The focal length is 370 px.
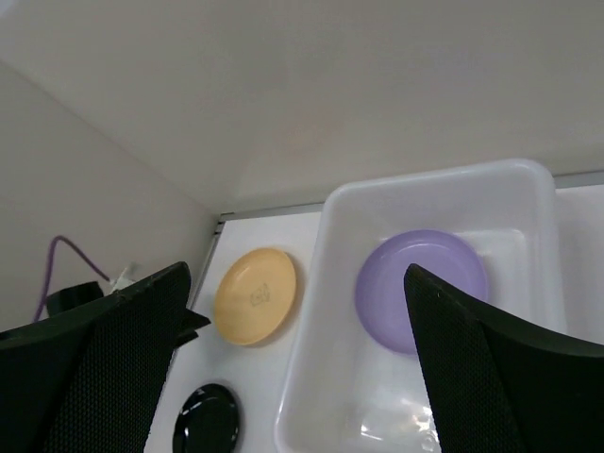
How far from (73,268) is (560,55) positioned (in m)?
0.820

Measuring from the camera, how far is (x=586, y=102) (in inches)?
17.27

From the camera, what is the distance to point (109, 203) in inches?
29.58

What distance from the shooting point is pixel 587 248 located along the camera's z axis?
481 millimetres

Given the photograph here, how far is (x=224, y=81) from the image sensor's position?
0.542m

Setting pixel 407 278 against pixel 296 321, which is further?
pixel 296 321

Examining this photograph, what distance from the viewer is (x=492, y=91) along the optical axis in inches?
17.86

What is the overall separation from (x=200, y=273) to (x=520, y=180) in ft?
2.374

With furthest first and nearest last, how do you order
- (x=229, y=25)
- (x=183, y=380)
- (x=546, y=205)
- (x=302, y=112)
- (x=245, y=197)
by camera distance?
1. (x=245, y=197)
2. (x=183, y=380)
3. (x=302, y=112)
4. (x=229, y=25)
5. (x=546, y=205)

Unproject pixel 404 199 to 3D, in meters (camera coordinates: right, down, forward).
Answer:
(0.142, -0.036, 0.560)

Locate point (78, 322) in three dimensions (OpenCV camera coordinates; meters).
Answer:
(-0.054, 0.023, 0.086)

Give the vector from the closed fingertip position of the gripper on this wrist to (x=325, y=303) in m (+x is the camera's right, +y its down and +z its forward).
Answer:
(0.027, 0.096, 0.388)

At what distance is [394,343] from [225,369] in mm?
338

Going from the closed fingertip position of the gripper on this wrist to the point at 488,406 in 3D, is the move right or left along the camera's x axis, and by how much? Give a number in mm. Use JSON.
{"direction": "right", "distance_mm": 44}

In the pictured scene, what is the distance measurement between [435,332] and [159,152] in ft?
2.489

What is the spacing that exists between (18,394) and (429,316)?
10.2cm

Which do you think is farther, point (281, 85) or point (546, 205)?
point (281, 85)

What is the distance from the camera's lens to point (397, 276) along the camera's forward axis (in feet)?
1.945

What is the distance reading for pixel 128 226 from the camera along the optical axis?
2.574 feet

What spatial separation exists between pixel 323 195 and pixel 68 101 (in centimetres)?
50.9

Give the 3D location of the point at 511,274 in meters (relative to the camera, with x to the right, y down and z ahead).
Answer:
(0.281, 0.070, 0.512)

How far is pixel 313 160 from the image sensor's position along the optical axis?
66.8 cm

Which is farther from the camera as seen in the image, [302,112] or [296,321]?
[296,321]

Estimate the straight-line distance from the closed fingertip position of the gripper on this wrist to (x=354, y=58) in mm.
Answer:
386

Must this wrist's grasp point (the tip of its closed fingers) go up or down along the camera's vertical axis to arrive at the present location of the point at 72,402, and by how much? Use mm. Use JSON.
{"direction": "down", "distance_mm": 18}

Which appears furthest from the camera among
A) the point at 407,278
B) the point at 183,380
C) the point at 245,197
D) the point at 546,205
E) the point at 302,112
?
the point at 245,197

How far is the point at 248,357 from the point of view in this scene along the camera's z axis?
68.0 centimetres
